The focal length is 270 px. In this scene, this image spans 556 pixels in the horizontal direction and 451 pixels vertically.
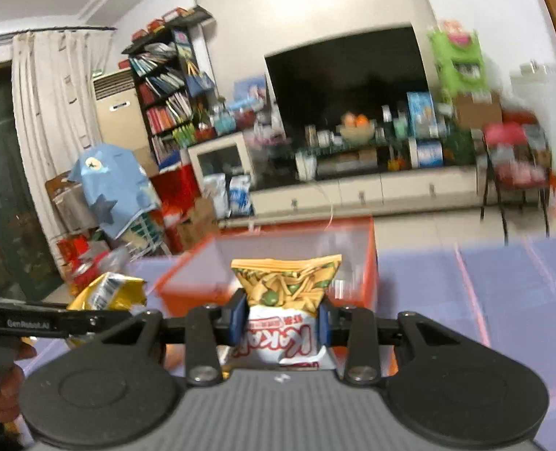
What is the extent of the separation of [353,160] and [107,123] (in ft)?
6.85

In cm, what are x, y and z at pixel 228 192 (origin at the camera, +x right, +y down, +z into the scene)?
(-33.4, -22.7, 182.9)

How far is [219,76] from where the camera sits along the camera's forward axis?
2.06 meters

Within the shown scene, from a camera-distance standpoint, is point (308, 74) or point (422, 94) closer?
point (422, 94)

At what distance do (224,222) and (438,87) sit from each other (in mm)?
1806

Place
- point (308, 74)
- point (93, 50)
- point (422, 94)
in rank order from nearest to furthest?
point (422, 94) → point (308, 74) → point (93, 50)

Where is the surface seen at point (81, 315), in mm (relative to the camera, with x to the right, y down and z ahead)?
(-136, 62, 144)

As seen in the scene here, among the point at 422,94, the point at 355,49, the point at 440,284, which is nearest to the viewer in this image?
the point at 440,284

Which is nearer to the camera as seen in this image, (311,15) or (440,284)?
(440,284)

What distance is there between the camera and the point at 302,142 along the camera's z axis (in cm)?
162.6

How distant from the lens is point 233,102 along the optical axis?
1.99 m

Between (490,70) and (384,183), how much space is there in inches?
50.34

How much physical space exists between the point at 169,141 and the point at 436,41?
7.245ft

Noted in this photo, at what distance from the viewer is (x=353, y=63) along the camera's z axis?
140.0 cm

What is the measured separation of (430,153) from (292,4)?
5.113ft

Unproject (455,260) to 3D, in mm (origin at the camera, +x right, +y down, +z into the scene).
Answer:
(290, 58, 374)

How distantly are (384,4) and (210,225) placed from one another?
2.08 m

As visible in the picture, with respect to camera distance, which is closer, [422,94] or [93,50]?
[422,94]

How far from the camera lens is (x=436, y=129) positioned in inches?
48.26

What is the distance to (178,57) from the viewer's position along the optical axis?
1788 mm

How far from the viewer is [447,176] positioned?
1.23m

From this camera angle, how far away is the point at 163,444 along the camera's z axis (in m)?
0.03

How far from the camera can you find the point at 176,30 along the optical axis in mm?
1715
